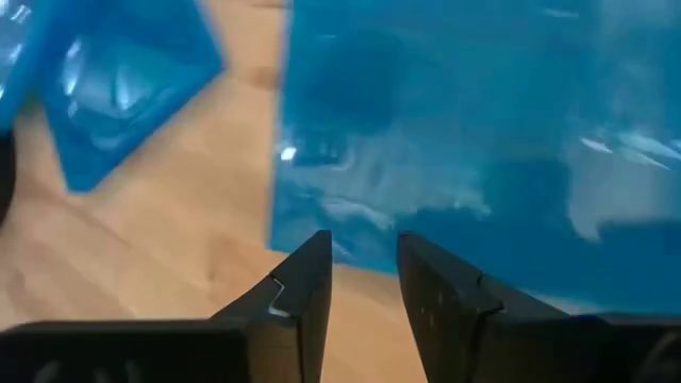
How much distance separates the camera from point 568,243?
0.131m

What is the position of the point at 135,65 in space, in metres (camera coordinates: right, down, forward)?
(-0.143, -0.089, 0.240)

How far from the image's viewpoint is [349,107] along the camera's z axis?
17.0 cm

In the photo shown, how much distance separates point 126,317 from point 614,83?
31.6 centimetres

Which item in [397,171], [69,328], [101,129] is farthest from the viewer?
[101,129]

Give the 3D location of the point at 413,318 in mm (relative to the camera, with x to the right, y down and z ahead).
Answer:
(21, 35, 97)

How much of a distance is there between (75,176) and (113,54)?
103mm

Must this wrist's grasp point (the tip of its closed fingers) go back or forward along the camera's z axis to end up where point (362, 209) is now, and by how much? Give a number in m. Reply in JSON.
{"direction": "forward", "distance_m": 0.058}

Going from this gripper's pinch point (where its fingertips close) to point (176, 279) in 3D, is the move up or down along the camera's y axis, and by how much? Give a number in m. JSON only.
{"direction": "down", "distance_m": 0.039}

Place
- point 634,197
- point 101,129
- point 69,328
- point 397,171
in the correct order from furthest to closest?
point 101,129 > point 397,171 > point 634,197 > point 69,328

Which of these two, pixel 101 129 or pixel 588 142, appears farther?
pixel 101 129

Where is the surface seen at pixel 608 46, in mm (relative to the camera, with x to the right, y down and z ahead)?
(98, -53, 125)

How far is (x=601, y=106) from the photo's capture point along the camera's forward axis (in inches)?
4.96

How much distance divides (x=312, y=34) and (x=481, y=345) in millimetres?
166

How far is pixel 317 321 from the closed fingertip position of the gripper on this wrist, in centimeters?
4.2

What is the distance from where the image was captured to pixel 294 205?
186 mm

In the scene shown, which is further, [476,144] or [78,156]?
[78,156]

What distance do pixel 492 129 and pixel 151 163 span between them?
8.54 inches

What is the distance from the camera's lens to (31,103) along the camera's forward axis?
311 mm

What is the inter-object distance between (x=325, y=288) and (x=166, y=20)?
229 mm

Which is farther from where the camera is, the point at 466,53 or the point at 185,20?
the point at 185,20

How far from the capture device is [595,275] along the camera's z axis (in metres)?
0.127

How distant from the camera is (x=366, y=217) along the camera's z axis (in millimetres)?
166

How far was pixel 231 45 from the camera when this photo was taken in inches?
8.16

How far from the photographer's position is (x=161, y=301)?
236 mm

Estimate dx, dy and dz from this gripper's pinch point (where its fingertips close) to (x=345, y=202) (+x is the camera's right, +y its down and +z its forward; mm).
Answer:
(-8, -13, 62)

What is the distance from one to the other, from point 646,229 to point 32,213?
1.420 ft
